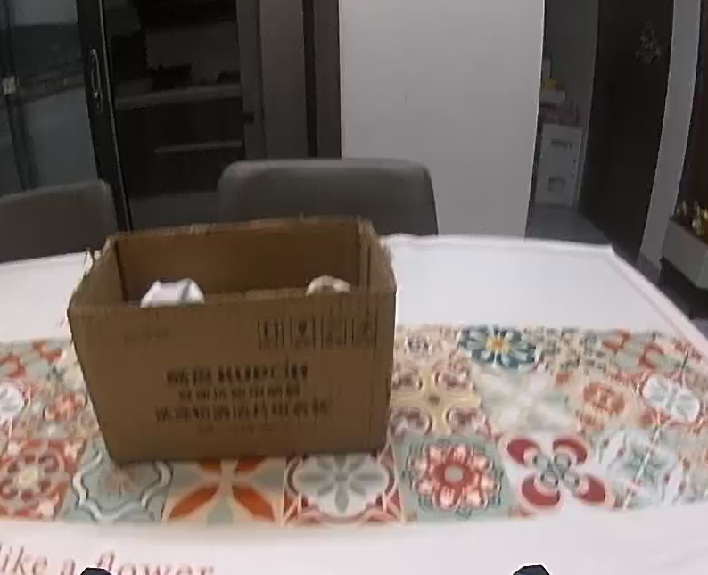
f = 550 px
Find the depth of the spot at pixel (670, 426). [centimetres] 48.4 cm
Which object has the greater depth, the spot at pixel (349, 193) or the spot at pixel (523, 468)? the spot at pixel (349, 193)
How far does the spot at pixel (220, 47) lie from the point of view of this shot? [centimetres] 358.2 cm
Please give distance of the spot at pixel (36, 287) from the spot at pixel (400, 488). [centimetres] 67.3 cm
